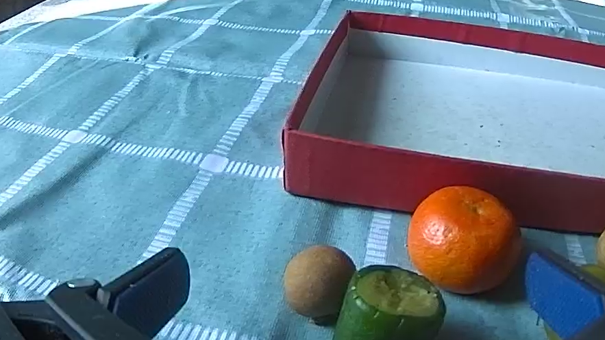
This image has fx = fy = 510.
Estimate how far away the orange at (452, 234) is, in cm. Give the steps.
Actual size ≈ 4.2 cm
Endpoints: (413, 215), (514, 265)
Size in pixels = √((514 - 413)² + (265 - 215)²) = 113 px
Distance = focal length · actual size / size in pixels = 510 · 4.2 / 113 = 19.0 cm
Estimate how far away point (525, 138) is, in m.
0.288
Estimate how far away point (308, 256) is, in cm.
16.7
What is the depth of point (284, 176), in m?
0.223
